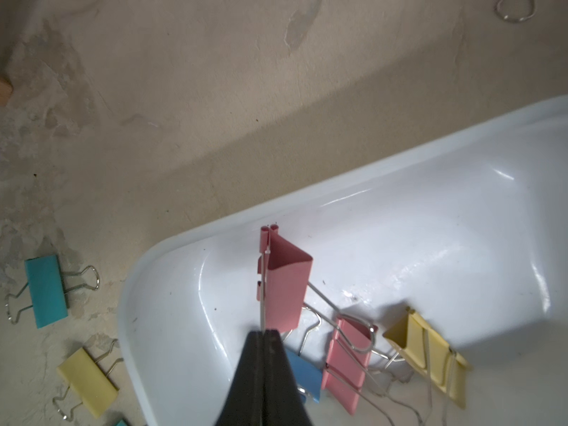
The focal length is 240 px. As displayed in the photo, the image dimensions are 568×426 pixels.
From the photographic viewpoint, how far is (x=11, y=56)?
152 millimetres

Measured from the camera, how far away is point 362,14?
0.136 metres

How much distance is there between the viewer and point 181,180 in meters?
0.157

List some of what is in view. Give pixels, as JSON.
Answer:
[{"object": "pink binder clip", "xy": [284, 284]}]

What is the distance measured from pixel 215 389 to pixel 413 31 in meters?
0.241

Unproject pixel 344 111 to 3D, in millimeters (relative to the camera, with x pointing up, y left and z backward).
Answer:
(57, -36, -144)

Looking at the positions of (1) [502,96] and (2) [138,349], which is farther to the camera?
(1) [502,96]

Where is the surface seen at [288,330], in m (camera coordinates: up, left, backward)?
(-0.054, -0.001, -0.119)

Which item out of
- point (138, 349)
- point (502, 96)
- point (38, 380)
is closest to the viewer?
point (138, 349)

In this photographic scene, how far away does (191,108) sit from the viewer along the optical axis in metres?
0.149

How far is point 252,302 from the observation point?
16.5 cm

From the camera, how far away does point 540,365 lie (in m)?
0.155

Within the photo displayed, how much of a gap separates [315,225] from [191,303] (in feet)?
0.317

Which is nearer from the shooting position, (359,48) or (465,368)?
(359,48)

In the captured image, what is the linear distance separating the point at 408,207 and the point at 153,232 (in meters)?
0.170

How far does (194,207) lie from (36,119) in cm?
13.3

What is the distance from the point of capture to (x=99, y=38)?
14.6cm

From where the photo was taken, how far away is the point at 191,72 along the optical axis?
0.146 metres
